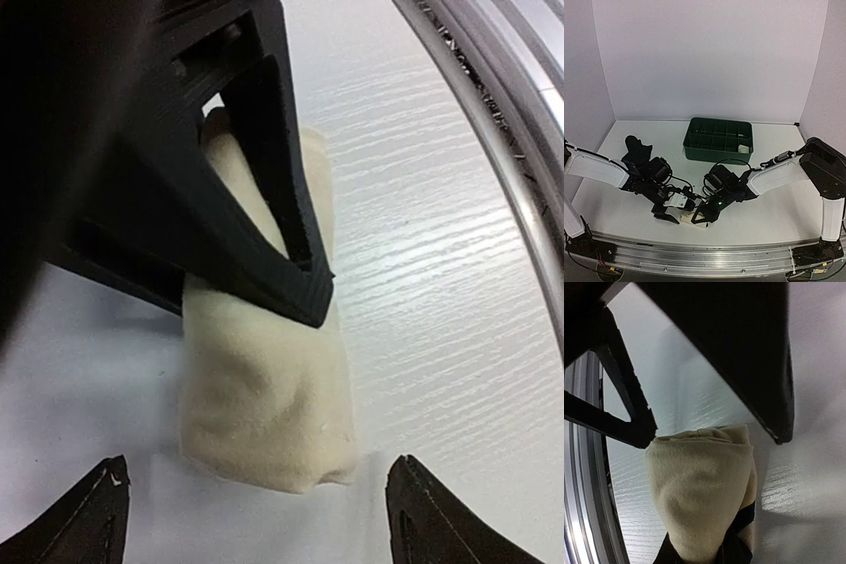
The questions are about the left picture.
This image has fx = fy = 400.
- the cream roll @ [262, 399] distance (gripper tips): 30 millimeters
